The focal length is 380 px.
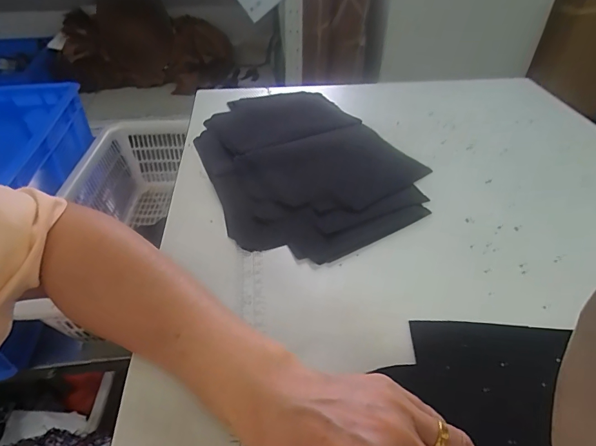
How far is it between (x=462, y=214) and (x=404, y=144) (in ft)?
0.585

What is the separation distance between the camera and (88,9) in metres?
1.646

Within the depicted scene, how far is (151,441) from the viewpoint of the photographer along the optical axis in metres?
0.210

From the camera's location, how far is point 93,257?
25.0cm

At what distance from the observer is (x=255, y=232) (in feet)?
1.114

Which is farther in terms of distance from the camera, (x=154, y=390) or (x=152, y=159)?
(x=152, y=159)

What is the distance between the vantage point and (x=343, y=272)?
31.3 centimetres

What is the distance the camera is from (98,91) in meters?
1.899

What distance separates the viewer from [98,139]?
72.5 cm

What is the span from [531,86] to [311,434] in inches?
23.21

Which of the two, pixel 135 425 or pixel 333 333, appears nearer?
pixel 135 425

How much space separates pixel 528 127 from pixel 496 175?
0.174 m

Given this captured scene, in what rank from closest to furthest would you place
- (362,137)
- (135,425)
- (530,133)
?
(135,425), (362,137), (530,133)

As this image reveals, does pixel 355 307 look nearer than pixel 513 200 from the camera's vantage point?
Yes

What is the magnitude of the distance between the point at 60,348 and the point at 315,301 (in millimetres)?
401

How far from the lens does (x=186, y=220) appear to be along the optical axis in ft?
1.172

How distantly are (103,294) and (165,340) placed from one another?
5.3 centimetres

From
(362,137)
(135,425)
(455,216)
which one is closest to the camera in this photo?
(135,425)

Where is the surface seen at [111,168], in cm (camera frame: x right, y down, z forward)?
(-37.6, -11.0, 76.8)

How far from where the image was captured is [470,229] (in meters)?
0.344

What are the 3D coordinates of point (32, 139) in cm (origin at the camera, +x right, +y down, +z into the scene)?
(-55.6, -17.5, 79.9)

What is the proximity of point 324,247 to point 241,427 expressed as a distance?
0.167 metres

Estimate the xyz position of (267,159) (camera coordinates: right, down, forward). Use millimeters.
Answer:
(-34, -71, 429)
